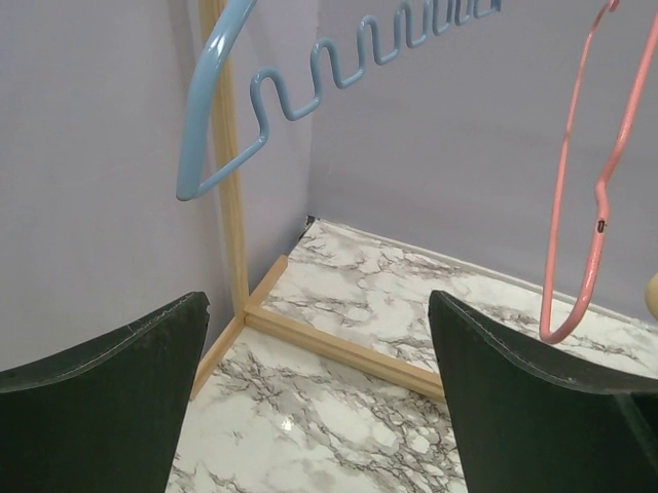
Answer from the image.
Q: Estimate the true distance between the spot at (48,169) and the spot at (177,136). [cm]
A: Roughly 12.9 cm.
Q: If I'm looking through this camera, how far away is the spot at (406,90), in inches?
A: About 24.3 in.
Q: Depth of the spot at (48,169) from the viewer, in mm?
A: About 270 mm.
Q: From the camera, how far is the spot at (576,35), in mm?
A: Roughly 498 mm.
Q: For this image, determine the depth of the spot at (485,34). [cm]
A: Depth: 53.4 cm.
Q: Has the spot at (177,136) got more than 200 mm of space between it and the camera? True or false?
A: True
